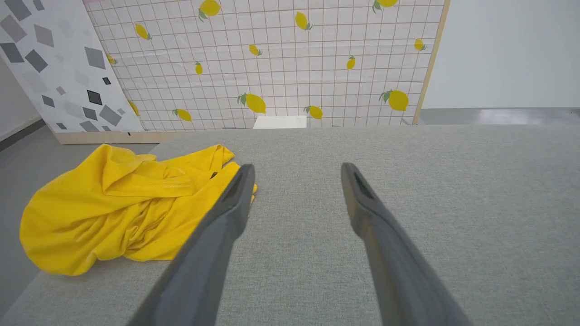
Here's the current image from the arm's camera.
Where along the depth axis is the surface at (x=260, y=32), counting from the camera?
Roughly 78.0 centimeters.
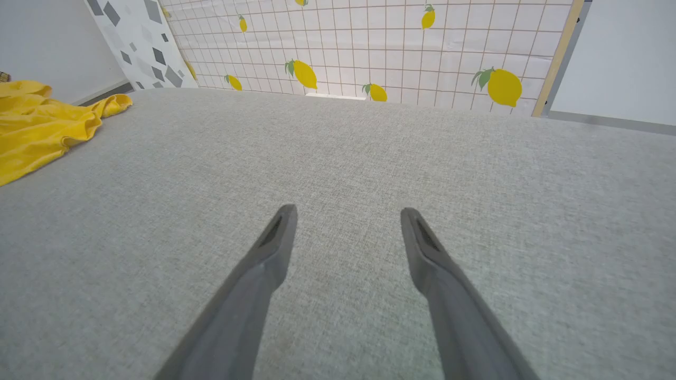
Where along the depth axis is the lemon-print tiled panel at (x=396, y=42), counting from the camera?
Roughly 68.9 centimeters.
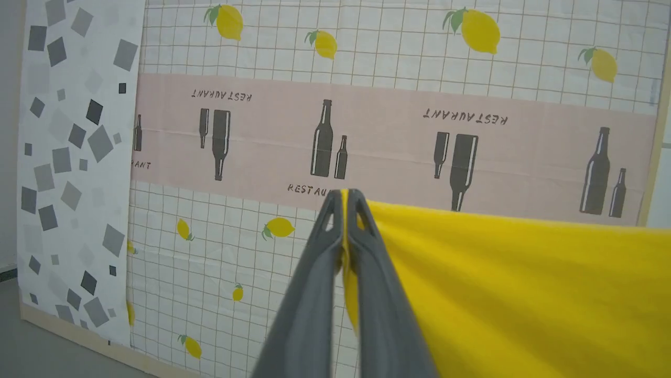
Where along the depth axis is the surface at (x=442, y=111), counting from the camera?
Roughly 56.4 centimeters.
